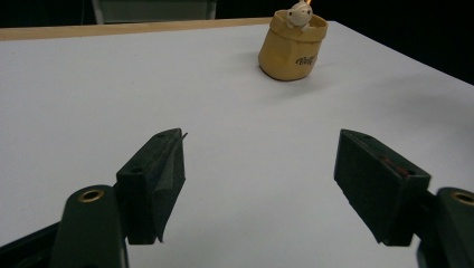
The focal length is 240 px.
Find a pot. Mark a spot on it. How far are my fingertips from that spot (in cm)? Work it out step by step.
Where the fingertips would meet: pixel (257, 150), depth ≈ 11.4 cm
Pot: pixel (292, 46), depth ≈ 32.1 cm
Forward = object depth - fingertip depth = 32.1 - 11.4 = 20.7 cm
Right of the fingertips ≈ 6.4 cm
Down from the fingertips ≈ -12.4 cm
Straight-line distance = √(forward² + right² + down²) = √(20.7² + 6.4² + (-12.4)²) = 25.0 cm
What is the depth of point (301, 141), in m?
0.265
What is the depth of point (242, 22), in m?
0.576
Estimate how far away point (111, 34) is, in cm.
42.0
